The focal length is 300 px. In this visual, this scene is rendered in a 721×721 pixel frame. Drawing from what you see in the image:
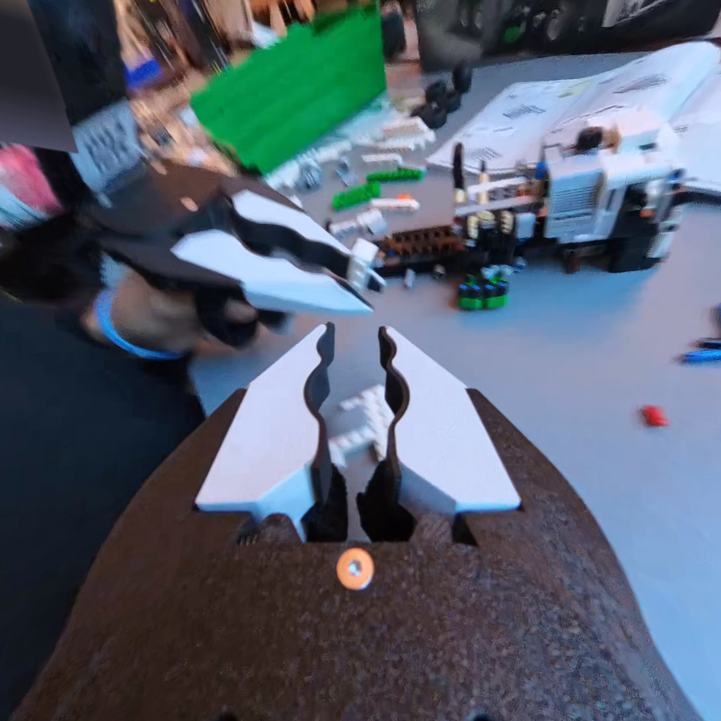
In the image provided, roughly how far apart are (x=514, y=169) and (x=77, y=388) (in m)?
0.39

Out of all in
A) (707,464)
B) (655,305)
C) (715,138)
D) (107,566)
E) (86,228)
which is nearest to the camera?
(107,566)

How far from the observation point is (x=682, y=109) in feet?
0.80

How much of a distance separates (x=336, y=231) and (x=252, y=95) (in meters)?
0.27

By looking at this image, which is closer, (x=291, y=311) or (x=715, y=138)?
(x=291, y=311)

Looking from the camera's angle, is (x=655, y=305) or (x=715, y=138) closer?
(x=655, y=305)

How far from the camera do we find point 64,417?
0.621 ft

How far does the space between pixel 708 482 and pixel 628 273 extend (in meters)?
0.13

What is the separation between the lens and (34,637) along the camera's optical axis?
0.428 feet

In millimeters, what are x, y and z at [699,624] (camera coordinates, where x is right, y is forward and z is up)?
(122, 109, -95)

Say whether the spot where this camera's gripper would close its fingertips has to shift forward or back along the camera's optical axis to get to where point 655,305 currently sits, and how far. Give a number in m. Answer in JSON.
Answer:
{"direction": "forward", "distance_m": 0.024}

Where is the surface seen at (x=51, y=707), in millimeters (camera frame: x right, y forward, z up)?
(-40, 40, -45)

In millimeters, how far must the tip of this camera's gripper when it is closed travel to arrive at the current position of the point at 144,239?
118

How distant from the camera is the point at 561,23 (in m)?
0.36

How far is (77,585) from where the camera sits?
5.90 inches

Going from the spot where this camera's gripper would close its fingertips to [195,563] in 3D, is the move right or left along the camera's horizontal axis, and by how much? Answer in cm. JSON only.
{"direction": "left", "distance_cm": 2.8}

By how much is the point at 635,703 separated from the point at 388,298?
23.5 centimetres

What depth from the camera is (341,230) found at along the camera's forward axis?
1.049 ft

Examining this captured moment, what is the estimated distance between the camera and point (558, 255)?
219 mm

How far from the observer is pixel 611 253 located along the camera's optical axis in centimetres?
19.6

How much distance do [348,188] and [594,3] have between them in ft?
1.08

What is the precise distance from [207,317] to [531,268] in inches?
8.71

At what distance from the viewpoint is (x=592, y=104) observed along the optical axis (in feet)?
0.91

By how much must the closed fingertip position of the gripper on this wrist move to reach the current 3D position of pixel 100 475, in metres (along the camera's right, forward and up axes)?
(-0.157, 0.032, -0.085)

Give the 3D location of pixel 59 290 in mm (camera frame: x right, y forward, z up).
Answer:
(-585, 588, 137)

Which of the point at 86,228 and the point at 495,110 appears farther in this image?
the point at 495,110

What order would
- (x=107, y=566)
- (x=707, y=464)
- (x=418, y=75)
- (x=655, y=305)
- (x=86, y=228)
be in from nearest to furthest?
1. (x=107, y=566)
2. (x=707, y=464)
3. (x=86, y=228)
4. (x=655, y=305)
5. (x=418, y=75)
